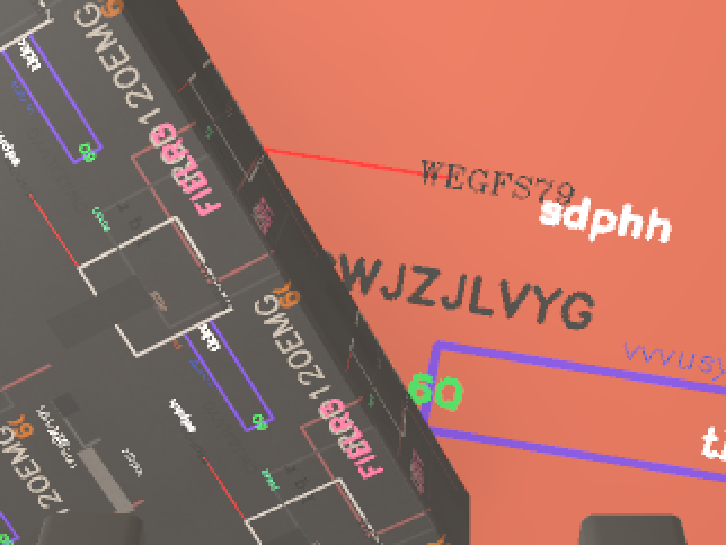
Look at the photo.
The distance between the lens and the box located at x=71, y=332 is 0.198 m.
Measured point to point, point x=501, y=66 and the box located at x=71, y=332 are 0.085 m apart.
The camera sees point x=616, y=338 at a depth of 0.222 m.
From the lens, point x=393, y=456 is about 0.202 m away.
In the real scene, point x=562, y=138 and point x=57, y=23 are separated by 0.087 m, point to point.
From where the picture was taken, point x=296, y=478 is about 0.205 m away.
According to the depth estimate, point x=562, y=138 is 0.209 m from the camera.
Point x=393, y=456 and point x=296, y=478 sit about 0.017 m from each other.
